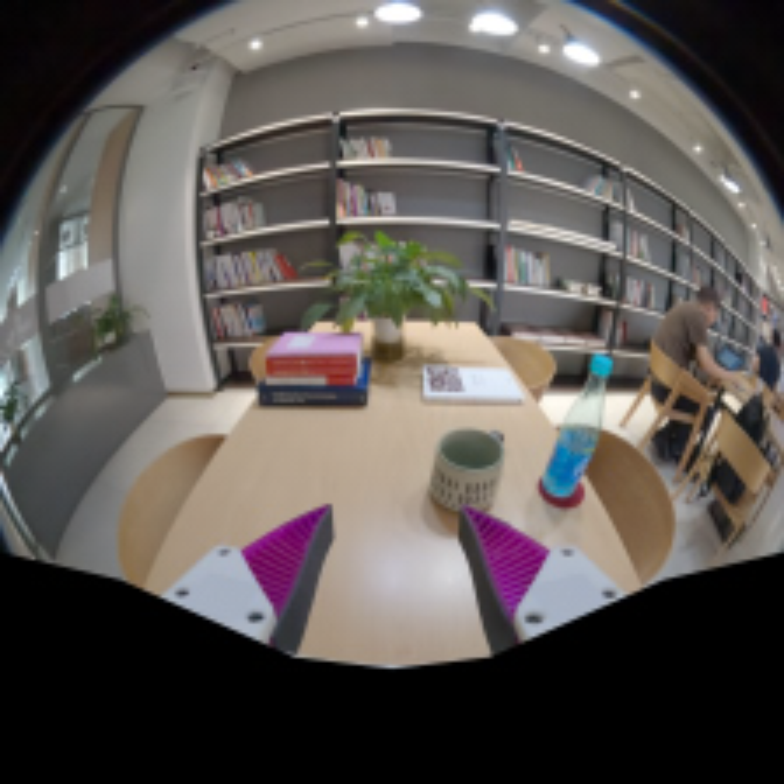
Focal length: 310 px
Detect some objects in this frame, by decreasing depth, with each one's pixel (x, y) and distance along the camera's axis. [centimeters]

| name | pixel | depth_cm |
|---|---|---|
| wooden chair | [530, 362] | 107.5 |
| wooden chair | [257, 365] | 92.4 |
| green potted plant | [386, 278] | 73.4 |
| white booklet | [442, 383] | 72.6 |
| book | [355, 393] | 65.2 |
| green ceramic mug | [467, 467] | 46.4 |
| red coaster | [575, 498] | 40.4 |
| clear water bottle | [579, 435] | 36.1 |

